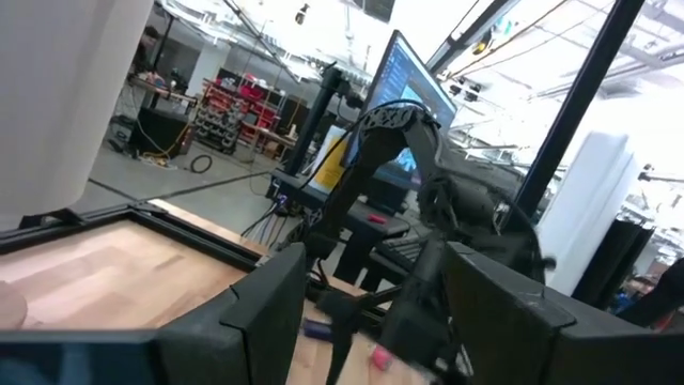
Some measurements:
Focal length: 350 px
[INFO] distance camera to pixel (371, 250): 1028 millimetres
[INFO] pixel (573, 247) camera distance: 3689 millimetres
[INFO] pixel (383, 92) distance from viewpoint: 1050 millimetres
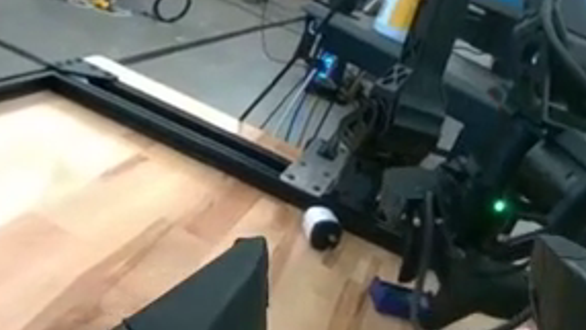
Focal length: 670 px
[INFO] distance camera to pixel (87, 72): 796 millimetres
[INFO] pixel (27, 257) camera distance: 477 millimetres
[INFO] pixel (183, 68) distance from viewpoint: 3909 millimetres
